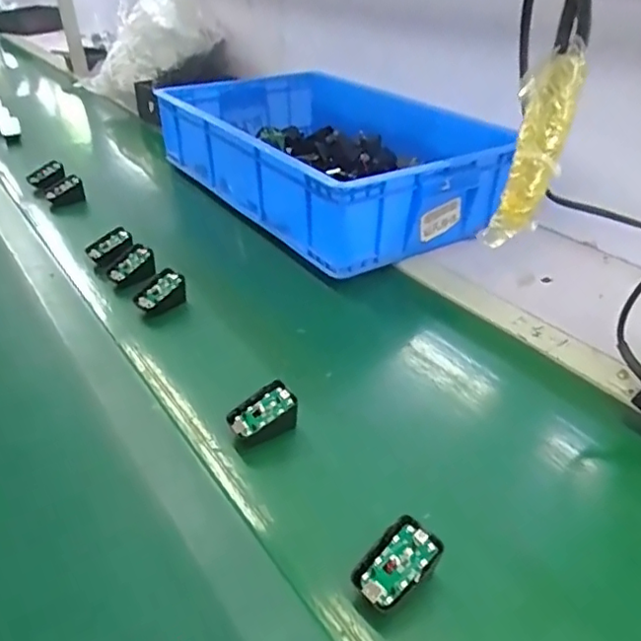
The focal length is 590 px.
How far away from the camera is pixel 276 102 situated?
1345mm

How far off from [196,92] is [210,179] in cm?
25.6

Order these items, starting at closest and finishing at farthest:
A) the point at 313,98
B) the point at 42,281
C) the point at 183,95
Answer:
the point at 42,281
the point at 183,95
the point at 313,98

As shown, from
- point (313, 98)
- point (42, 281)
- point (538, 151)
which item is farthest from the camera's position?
point (313, 98)

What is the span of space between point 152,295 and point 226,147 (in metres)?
0.36

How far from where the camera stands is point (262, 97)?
51.94 inches

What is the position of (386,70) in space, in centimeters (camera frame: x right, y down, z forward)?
(17.3, -65.8, 154.1)

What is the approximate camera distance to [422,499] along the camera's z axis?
658 mm

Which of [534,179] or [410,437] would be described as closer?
[534,179]

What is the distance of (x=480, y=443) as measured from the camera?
65.8cm

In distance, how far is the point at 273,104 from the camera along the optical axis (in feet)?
4.40

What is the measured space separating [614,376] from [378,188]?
373mm

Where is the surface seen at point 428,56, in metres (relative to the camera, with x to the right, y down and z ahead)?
(0.280, -0.685, 1.519)

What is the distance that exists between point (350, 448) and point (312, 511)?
82mm

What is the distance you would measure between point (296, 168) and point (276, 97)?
59.7 cm

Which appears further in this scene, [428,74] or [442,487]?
[428,74]

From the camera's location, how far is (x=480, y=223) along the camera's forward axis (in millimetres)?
942

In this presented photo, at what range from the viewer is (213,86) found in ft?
4.14

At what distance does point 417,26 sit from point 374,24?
0.374 ft

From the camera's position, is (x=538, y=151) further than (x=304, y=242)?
No

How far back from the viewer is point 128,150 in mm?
1638

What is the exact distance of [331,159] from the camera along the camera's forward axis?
1118mm

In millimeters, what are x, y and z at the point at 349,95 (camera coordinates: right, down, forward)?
(69, -537, 1393)
